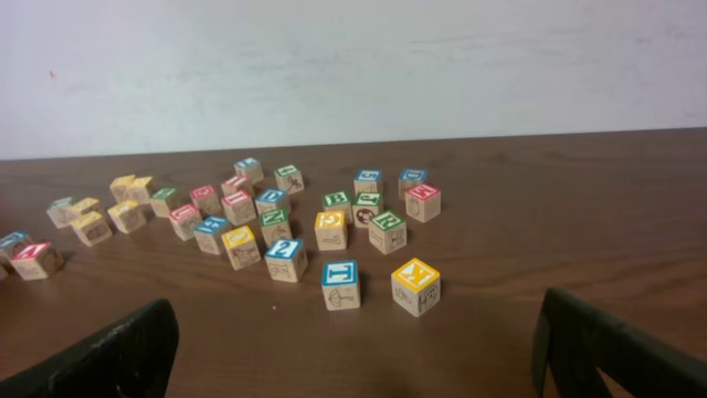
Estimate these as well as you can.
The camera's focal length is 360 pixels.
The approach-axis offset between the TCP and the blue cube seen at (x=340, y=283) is 170mm.
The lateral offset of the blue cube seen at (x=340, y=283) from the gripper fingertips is 9mm to the left.
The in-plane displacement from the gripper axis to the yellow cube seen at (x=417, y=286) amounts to 52mm to the right and 112mm down.
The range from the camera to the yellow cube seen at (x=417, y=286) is 286mm.
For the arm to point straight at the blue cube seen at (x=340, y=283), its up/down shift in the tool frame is 118mm down.
